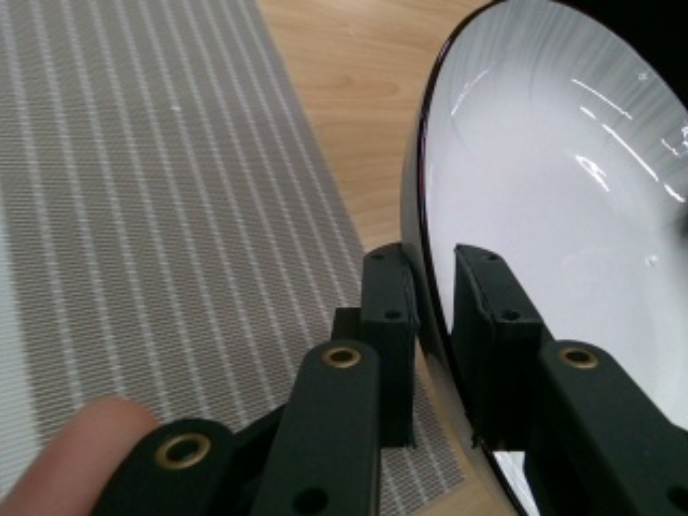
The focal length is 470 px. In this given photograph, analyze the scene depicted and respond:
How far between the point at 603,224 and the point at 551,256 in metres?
0.034

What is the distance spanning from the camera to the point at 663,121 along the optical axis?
0.182 metres

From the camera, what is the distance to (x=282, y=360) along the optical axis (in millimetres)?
204

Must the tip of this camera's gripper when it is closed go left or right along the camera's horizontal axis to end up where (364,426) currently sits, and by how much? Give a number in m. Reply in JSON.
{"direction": "left", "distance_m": 0.018}

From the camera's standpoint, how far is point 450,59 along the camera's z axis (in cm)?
13.9

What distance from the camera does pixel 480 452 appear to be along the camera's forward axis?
0.258ft

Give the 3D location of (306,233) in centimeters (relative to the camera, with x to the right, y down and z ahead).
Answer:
(-1.9, -1.3, 24.4)

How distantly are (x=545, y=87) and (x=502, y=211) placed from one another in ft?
0.188

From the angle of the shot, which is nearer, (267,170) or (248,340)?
(248,340)

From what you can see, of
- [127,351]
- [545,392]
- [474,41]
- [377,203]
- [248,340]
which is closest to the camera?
[545,392]

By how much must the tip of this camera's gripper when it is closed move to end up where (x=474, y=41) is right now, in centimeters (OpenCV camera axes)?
(2.1, -7.8, 3.5)

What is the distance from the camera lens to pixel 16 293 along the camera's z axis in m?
0.174

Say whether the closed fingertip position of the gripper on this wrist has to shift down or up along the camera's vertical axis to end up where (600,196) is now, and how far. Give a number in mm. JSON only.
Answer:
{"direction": "up", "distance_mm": 32}

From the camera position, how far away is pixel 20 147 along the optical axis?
0.200 m

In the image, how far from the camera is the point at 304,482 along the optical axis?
0.049 metres

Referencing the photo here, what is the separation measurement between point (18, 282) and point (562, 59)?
21.5cm

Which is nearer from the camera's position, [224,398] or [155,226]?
[224,398]

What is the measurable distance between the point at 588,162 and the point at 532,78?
4.0 cm

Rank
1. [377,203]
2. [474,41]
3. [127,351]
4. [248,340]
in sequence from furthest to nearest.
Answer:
[377,203]
[248,340]
[127,351]
[474,41]

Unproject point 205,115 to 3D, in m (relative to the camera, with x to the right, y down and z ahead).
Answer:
(-0.072, -0.075, 0.253)

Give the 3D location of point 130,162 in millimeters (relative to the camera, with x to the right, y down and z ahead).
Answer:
(-95, -43, 219)

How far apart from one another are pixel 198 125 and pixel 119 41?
0.059 m

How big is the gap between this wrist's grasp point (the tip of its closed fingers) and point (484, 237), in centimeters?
3.8

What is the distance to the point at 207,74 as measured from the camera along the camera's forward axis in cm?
26.8

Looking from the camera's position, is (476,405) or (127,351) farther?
(127,351)

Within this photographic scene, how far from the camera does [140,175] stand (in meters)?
0.218

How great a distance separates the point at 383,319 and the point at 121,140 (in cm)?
19.3
